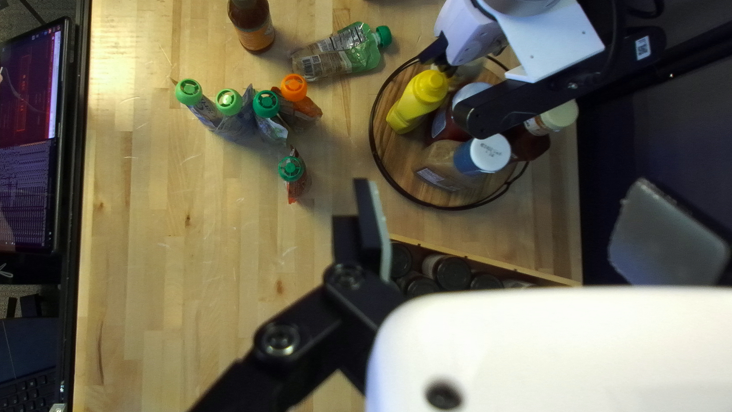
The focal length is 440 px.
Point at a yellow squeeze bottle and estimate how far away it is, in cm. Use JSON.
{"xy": [425, 91], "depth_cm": 52.3}
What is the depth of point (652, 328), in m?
0.08
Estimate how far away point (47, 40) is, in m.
0.70
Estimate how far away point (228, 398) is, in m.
0.09
